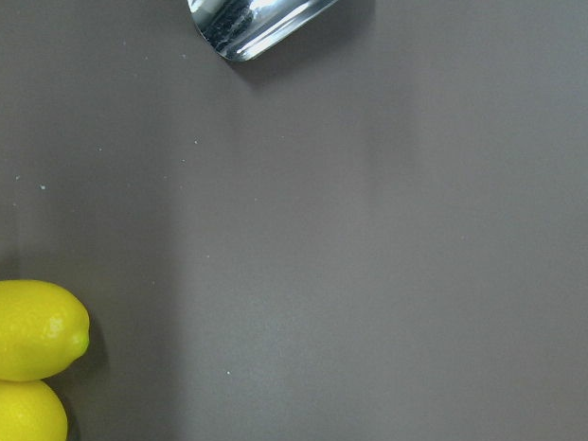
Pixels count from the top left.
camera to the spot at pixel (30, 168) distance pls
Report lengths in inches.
12.9 inches
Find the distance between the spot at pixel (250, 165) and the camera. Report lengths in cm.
33.3 centimeters
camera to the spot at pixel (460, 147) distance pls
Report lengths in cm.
33.8 centimeters
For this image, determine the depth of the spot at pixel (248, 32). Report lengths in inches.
12.0 inches
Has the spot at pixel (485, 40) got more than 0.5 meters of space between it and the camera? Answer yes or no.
no
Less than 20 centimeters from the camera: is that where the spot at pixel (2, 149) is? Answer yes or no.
no
